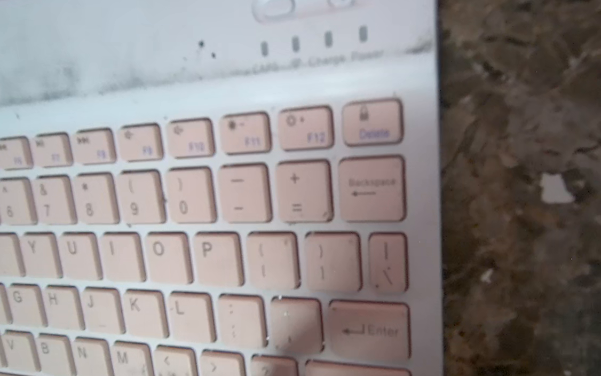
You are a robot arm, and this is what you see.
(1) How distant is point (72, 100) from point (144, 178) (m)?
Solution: 0.032
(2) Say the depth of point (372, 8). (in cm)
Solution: 8.2
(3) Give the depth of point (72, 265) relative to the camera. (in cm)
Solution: 12.9
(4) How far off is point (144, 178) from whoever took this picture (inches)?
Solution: 4.4
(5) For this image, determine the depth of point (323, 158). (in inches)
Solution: 3.5
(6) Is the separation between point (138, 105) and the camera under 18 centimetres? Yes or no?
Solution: yes
